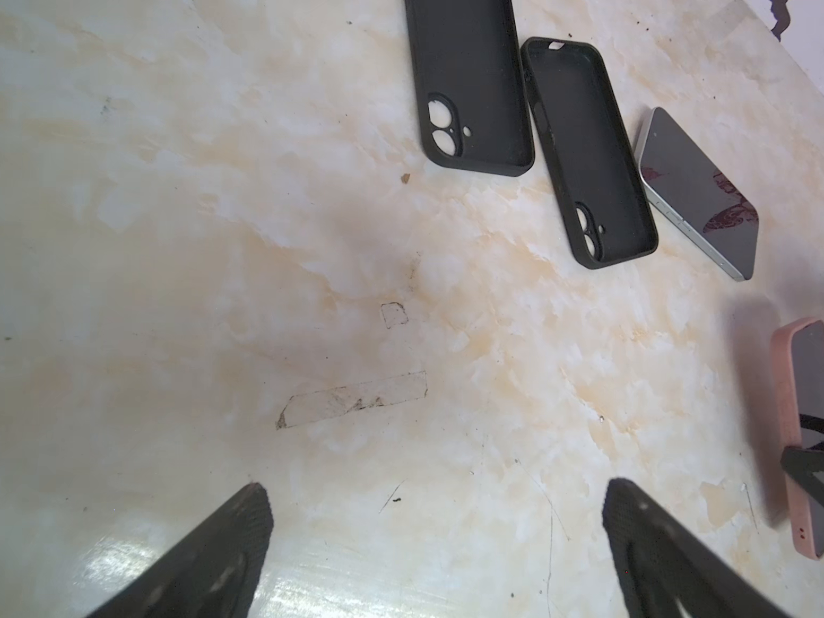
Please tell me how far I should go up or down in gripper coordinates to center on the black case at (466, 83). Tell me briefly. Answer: Shift 102 mm up.
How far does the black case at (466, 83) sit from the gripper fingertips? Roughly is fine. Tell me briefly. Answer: The fingertips are 212 mm from the black case at (466, 83).
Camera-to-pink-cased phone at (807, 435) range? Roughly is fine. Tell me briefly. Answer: Around 246 mm.
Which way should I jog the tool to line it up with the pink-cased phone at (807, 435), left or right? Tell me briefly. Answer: Easy: right.
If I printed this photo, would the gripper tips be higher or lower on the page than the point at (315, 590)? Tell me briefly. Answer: The gripper tips are higher in the photo.
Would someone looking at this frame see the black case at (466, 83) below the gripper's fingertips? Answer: No.
